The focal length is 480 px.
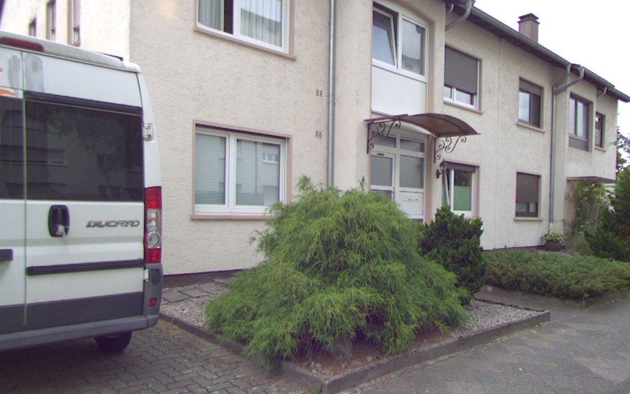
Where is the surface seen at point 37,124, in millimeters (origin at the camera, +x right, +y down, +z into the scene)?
(-1944, -490, 3394)

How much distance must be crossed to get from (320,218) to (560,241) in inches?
520

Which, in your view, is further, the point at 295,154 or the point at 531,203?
the point at 531,203

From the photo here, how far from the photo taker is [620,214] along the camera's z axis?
12.3 meters

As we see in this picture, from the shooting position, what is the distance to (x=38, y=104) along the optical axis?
340 cm

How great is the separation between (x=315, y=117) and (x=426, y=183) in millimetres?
3018

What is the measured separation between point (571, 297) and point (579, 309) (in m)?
0.34

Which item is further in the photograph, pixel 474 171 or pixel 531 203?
pixel 531 203

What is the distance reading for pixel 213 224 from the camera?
7559 mm

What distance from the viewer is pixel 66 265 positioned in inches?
137

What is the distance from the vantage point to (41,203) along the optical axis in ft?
11.1

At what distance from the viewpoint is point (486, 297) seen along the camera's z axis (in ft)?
25.4

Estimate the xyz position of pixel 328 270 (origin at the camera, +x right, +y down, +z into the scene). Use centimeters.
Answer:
(12, 66, 448)

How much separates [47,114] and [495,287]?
743cm

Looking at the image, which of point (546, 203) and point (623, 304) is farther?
point (546, 203)

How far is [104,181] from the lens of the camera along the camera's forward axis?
3.64 meters

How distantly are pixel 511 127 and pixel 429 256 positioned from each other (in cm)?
944

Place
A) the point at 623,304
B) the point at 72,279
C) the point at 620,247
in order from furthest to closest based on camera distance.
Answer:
the point at 620,247 → the point at 623,304 → the point at 72,279

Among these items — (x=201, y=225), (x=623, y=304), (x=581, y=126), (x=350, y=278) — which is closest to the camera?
(x=350, y=278)

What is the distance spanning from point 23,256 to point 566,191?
16.3m

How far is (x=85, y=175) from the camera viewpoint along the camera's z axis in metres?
3.57

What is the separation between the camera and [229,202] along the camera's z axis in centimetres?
794

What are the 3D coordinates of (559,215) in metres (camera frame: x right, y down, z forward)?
(8.11, 0.59, 16.12)
